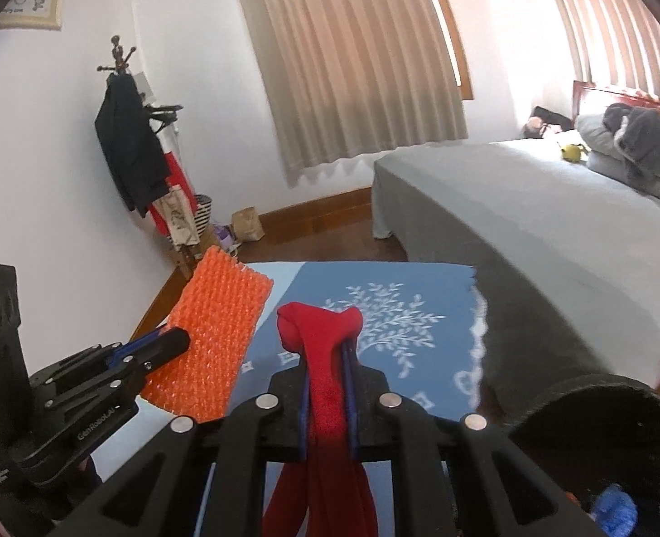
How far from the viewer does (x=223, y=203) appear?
2170 millimetres

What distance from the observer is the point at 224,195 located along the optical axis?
7.005 feet

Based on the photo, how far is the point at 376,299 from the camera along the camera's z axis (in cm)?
42.8

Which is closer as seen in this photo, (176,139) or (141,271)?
(141,271)

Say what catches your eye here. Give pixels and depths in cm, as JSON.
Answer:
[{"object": "red cloth", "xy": [326, 374], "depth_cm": 10.0}, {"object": "tabletop", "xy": [417, 285], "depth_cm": 43.3}]

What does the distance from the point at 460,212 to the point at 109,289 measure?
1583mm

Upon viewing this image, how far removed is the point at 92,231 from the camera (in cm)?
101.3

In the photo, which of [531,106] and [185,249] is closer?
[185,249]

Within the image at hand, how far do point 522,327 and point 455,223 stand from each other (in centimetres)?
39.0

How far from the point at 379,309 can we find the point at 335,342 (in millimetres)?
302

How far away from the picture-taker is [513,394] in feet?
1.782

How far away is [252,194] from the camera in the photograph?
7.106 feet

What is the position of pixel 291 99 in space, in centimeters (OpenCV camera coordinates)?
(-27.7, -122.6, 173.8)

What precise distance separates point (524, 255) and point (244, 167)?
80.13 inches

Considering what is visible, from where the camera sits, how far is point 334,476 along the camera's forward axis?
0.073 metres

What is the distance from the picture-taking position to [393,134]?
1.936 m

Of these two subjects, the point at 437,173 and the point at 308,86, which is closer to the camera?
the point at 437,173

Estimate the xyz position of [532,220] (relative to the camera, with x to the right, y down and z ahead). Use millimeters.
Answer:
(543, -132, 594)
